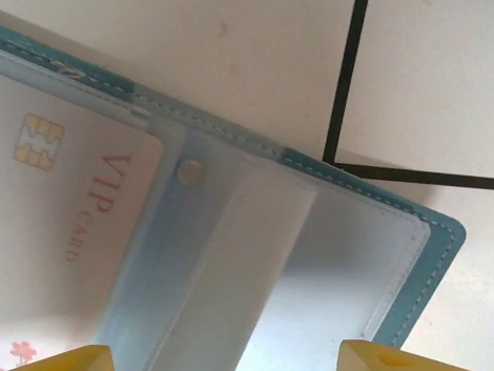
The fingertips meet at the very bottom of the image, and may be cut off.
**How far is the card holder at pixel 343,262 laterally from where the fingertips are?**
Right by 3.5 centimeters

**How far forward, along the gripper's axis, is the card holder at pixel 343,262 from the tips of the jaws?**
~3.6 centimeters

